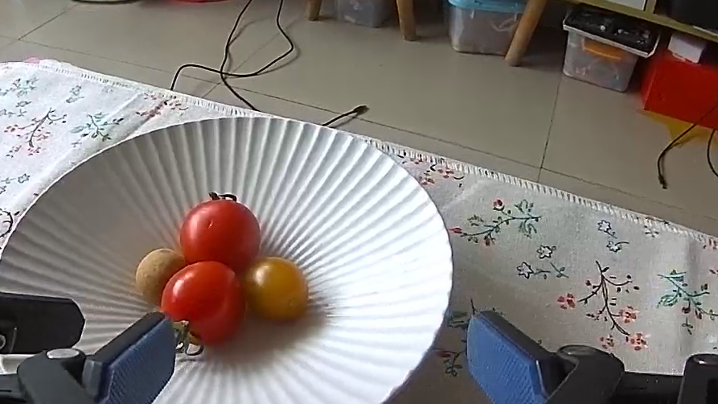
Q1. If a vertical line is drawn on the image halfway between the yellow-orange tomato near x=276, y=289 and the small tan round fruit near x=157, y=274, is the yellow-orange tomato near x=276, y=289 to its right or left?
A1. Right.

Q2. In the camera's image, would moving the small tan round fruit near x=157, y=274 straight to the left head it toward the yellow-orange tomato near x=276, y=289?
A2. No.

